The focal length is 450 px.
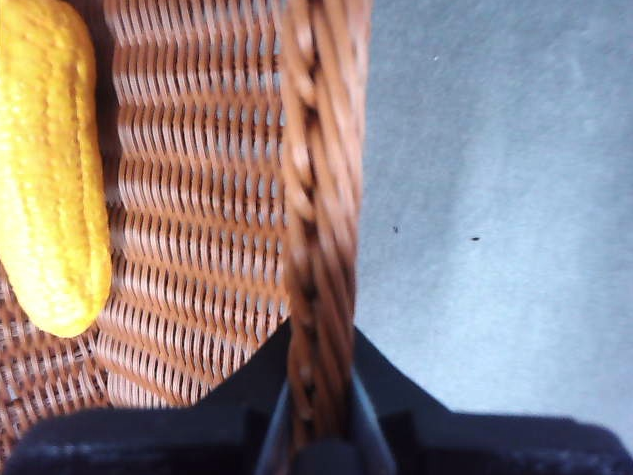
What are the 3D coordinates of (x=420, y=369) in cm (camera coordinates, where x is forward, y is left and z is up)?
(31.7, -7.3, -9.3)

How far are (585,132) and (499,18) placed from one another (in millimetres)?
95

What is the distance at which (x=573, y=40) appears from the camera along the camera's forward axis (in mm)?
297

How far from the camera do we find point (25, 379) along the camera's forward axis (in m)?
0.229

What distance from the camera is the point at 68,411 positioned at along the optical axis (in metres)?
0.233

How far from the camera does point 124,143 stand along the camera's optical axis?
7.92 inches

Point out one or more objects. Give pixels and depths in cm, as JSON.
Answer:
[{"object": "basket", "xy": [195, 168], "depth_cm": 18.4}]

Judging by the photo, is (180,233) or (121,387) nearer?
(180,233)

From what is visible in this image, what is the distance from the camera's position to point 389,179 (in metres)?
0.305

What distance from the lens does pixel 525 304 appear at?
31.4 centimetres

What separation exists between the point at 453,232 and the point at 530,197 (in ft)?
0.187

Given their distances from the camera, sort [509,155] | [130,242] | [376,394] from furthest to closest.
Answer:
[509,155] > [130,242] > [376,394]

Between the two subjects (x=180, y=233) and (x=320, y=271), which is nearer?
(x=320, y=271)

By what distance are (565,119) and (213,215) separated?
0.250m

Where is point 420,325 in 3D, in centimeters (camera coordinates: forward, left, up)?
(31.5, -7.3, -6.2)

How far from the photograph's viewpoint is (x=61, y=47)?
0.611 feet

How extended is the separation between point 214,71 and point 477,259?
0.218 metres

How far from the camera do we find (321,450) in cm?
7.2
